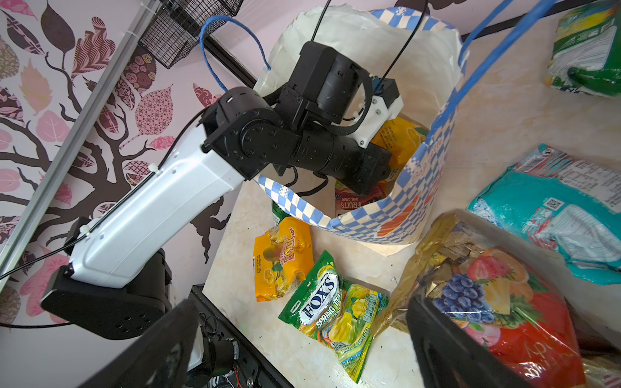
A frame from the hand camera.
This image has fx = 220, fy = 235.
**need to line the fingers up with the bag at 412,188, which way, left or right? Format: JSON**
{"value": "right"}

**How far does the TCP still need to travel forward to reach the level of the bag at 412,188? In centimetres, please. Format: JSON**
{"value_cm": 12.6}

